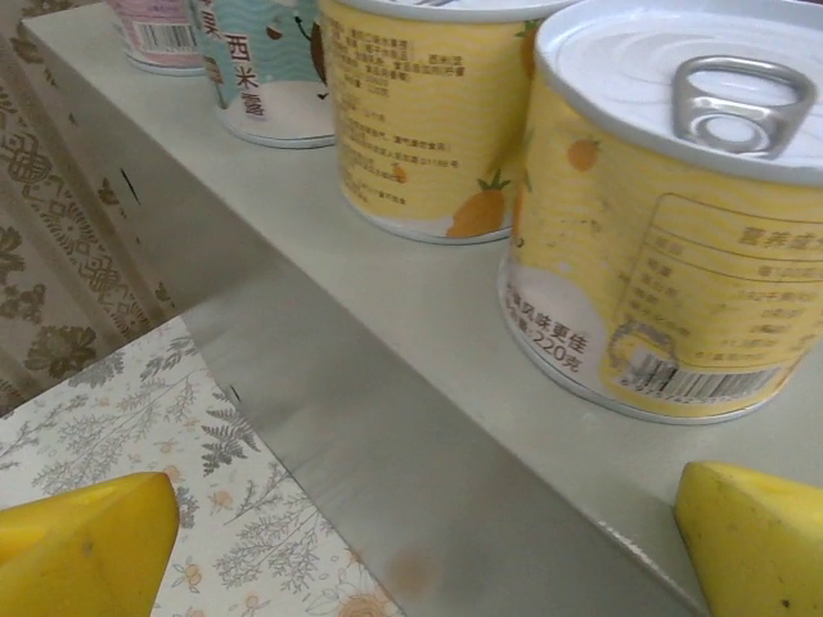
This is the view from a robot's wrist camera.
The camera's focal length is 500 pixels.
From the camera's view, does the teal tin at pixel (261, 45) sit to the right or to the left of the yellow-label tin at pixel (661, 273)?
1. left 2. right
1.

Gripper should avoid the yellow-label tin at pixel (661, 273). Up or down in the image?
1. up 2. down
2.

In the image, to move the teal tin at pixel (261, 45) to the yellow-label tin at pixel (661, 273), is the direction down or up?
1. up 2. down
2.

